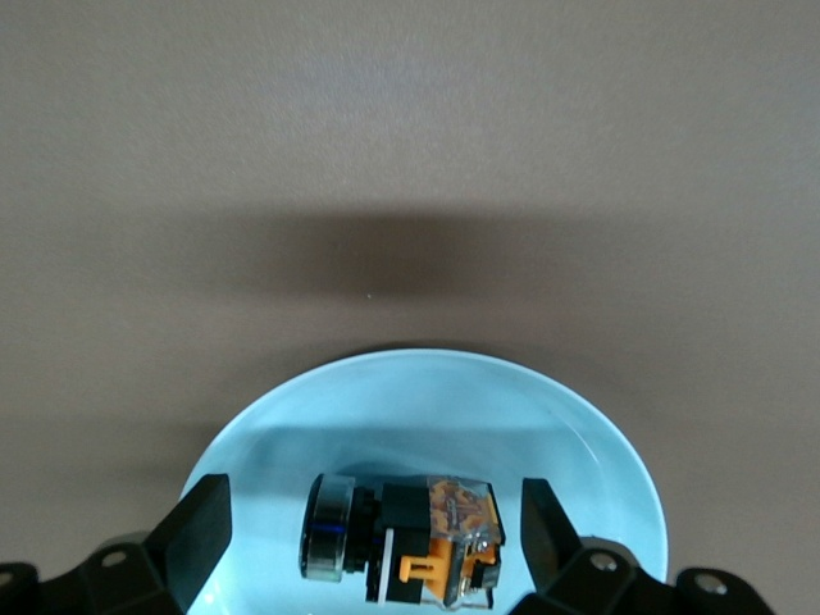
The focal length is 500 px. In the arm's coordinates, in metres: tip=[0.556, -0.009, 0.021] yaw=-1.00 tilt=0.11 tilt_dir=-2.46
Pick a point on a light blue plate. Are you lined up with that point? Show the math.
Light blue plate: pixel (423, 385)
Where the gripper would land: (383, 451)
Offset right in the picture ≈ 0.016 m
Offset up in the picture ≈ 0.028 m
Picture right, in the arm's axes = (cos(yaw), sin(yaw)) = (cos(-1.00), sin(-1.00)) = (0.540, -0.841)
Picture up, in the arm's axes = (-sin(yaw), cos(yaw)) = (0.841, 0.540)
Move = offset right * picture right + offset up * picture up = 0.016 * (0.540, -0.841) + 0.028 * (0.841, 0.540) = (0.032, 0.002) m
New position = tip + move = (0.556, -0.009) + (0.032, 0.002) = (0.588, -0.007) m
Distance to move = sqrt(0.032^2 + 0.002^2) = 0.032 m
Lined up (within 0.02 m)? 0.032 >= 0.02, so no
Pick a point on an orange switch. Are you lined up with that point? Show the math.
Orange switch: pixel (404, 545)
Where the gripper would land: (383, 451)
Offset right in the picture ≈ 0.008 m
Offset up in the picture ≈ -0.016 m
Picture right, in the arm's axes = (cos(yaw), sin(yaw)) = (cos(-1.00), sin(-1.00)) = (0.540, -0.841)
Picture up, in the arm's axes = (-sin(yaw), cos(yaw)) = (0.841, 0.540)
Move = offset right * picture right + offset up * picture up = 0.008 * (0.540, -0.841) + (-0.016) * (0.841, 0.540) = (-0.009, -0.015) m
New position = tip + move = (0.556, -0.009) + (-0.009, -0.015) = (0.547, -0.024) m
Distance to move = sqrt((-0.009)^2 + (-0.015)^2) = 0.017 m
Lined up (within 0.02 m)? 0.017 < 0.02, so yes
